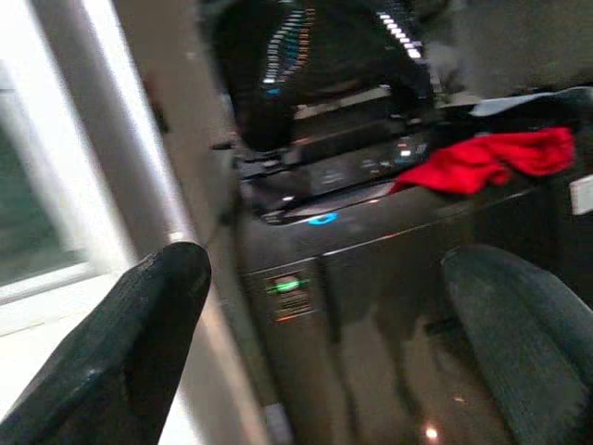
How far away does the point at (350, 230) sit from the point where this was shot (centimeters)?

Approx. 45.7 cm

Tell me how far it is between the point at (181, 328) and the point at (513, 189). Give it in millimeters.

Approx. 503 mm

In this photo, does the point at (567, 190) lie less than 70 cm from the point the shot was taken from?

Yes

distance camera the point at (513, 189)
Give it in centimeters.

Approx. 48.0 cm

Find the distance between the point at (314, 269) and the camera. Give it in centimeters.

Approx. 46.2 cm

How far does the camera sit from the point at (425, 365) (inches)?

Approx. 20.6 in

